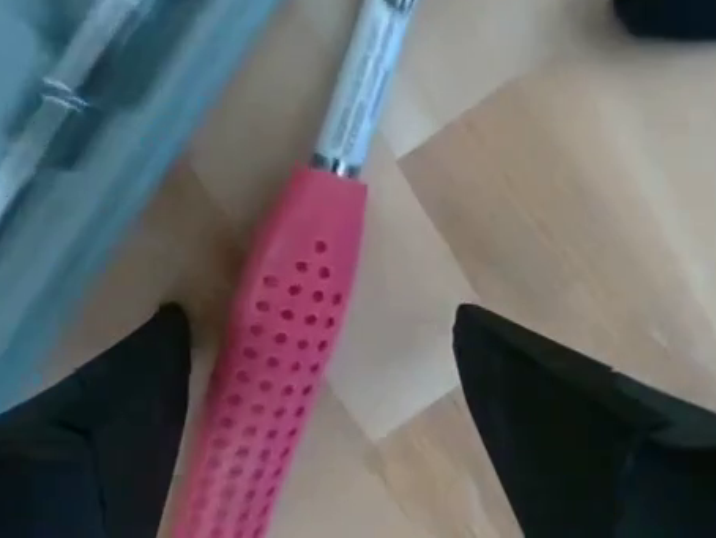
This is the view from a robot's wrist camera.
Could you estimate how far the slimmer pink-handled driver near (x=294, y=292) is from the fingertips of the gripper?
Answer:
0.014 m
